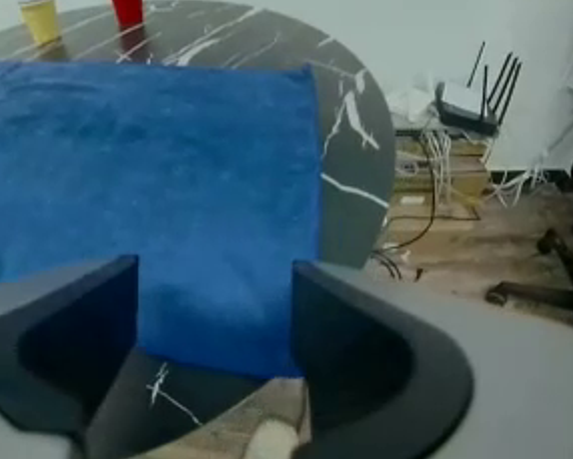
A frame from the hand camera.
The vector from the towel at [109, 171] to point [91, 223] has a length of 0.050m.
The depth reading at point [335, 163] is 0.239m.
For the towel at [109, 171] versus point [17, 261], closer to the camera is point [17, 261].
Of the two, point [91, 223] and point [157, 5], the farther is point [157, 5].
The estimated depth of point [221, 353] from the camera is 0.154m.
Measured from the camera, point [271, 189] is 0.215m away.
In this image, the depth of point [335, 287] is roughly 0.086m.
